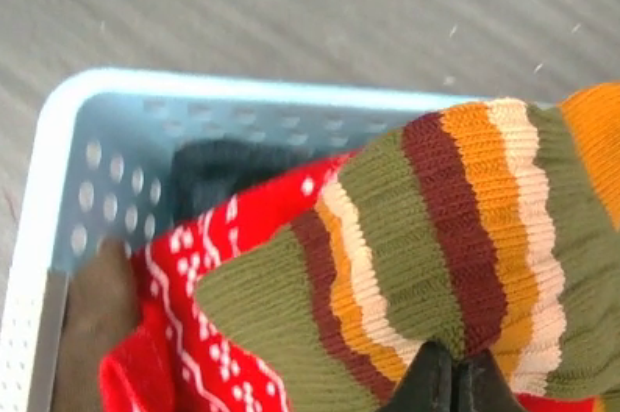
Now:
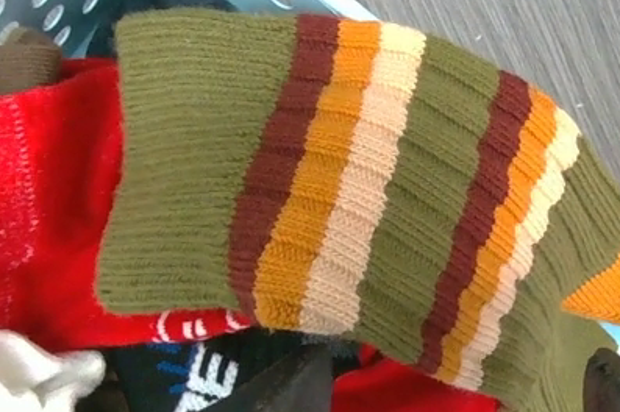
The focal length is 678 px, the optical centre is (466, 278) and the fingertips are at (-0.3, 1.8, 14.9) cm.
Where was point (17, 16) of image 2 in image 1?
[101, 231]
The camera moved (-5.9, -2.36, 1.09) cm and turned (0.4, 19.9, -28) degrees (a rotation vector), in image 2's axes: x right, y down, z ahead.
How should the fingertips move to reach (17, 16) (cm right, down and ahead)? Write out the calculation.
Match in image 1: (101, 231)
Lens distortion: small
With the camera's turn undone = (101, 231) rotated by (-0.4, -19.9, 28) degrees = (-185, -60)
Shift in x = -185 − 17 = -202 px
Pixels from centre = -185 − 466 = -651 px
Depth = (focal length × move right − pixels from centre × move ahead) ÷ shift = (678 × (-5.9) − (-651) × 1.09) ÷ (-202) = (-4000.2 − (-709.59)) ÷ (-202) = -3290.61 ÷ (-202) = 16.3 cm
Right of the camera = (x − centre x) × depth ÷ focal length = (17 − 466) × 16.3 ÷ 678 = -10.8 cm
Down from the camera = (y − centre y) × depth ÷ focal length = (16 − 278) × 16.3 ÷ 678 = -6.3 cm
Offset = (right, down, depth) − fingertips = (-10.8, -6.3, 16.3) − (-0.3, 1.8, 14.9) = (-10.5, -8.1, 1.4) cm
Between the fingers? no
